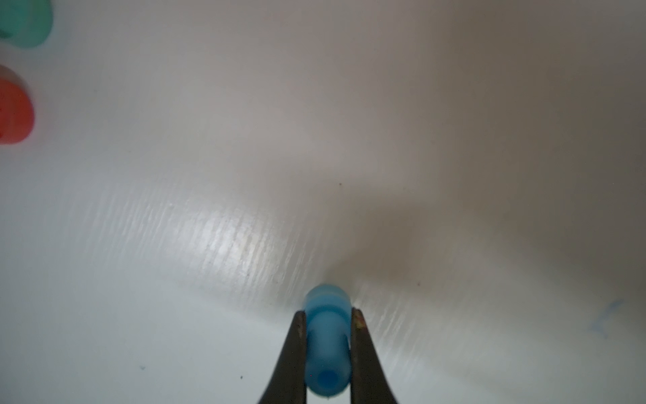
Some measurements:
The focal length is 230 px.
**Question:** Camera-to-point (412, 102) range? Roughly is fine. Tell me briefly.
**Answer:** Depth: 0.11 m.

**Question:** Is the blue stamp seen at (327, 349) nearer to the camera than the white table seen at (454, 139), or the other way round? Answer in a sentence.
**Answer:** The blue stamp is closer.

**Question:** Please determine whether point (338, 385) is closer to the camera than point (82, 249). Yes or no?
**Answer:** Yes.

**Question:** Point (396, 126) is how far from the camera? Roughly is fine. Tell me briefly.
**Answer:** Approximately 0.11 m.

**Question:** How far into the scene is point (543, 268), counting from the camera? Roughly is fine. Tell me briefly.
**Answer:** 0.13 m or so.

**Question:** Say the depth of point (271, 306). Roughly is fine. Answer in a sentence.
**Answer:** The depth is 0.12 m.

